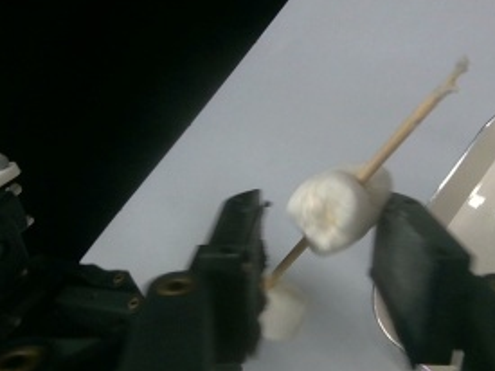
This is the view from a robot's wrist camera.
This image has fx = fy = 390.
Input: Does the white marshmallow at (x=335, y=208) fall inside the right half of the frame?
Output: Yes.
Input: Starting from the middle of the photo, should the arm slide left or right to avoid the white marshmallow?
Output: Left.
